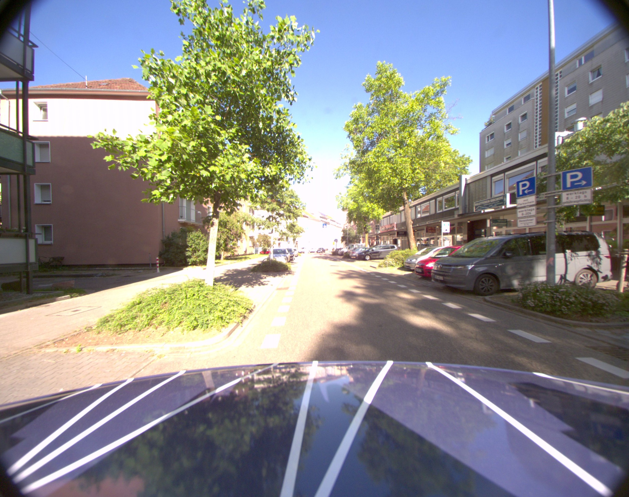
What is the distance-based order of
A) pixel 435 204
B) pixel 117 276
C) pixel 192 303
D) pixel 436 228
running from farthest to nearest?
pixel 435 204, pixel 436 228, pixel 117 276, pixel 192 303

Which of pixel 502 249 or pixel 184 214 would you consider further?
pixel 184 214

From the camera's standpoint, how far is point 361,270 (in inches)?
608

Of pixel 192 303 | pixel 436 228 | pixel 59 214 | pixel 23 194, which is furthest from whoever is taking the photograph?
pixel 436 228

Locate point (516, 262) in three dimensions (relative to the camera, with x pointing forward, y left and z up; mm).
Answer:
(6763, -6156, -356)

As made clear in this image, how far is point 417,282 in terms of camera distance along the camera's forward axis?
10392mm

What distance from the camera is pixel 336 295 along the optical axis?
25.2ft

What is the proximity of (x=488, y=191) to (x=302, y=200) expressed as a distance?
1460 centimetres

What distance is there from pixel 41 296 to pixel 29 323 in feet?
11.6

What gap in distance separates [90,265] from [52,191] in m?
5.45

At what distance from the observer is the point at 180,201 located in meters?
4.92

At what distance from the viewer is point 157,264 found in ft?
43.7

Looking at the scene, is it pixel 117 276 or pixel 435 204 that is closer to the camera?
pixel 117 276

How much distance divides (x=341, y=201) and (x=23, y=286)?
2940 centimetres

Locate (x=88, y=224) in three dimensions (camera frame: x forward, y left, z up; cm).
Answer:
(1518, 1558, 185)

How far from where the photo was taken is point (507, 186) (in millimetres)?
15735

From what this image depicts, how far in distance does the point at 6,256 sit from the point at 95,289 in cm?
356

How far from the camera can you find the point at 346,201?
28.7 m

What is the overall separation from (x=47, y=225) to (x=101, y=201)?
3.94m

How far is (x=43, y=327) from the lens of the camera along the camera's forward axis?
474 centimetres

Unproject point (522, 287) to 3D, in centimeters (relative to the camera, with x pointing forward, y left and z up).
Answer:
(668, -625, -112)

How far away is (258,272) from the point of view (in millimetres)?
14110

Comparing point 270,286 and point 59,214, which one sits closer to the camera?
point 270,286
